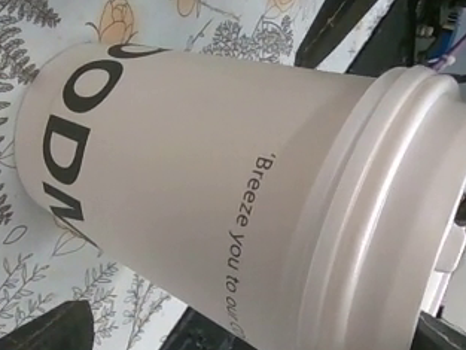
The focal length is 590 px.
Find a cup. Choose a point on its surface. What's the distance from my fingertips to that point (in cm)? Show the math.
Where the fingertips would meet: pixel (240, 317), depth ≈ 14.9 cm
Cup: pixel (285, 197), depth ≈ 12.5 cm
Ahead = object depth − fingertip depth = 12.5 − 14.9 = -2.4 cm
Right of the fingertips ≈ 1.0 cm
Down from the fingertips ≈ -2.9 cm
Distance = √(ahead² + right² + down²) = √((-2.4)² + 1.0² + (-2.9)²) = 3.9 cm
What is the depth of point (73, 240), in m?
0.218
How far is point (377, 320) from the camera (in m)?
0.121
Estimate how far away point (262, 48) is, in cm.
28.3
